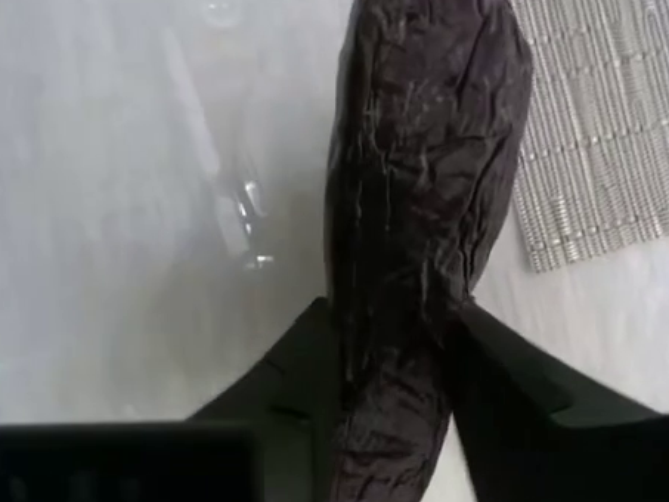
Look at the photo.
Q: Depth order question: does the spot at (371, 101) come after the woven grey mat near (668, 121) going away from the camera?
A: No
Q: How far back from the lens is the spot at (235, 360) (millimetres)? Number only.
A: 128
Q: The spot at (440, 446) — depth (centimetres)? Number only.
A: 9.4
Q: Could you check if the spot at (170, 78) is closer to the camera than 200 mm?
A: Yes
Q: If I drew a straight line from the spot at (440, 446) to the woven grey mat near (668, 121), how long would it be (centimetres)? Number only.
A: 11.0
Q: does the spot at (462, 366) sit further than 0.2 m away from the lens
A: No
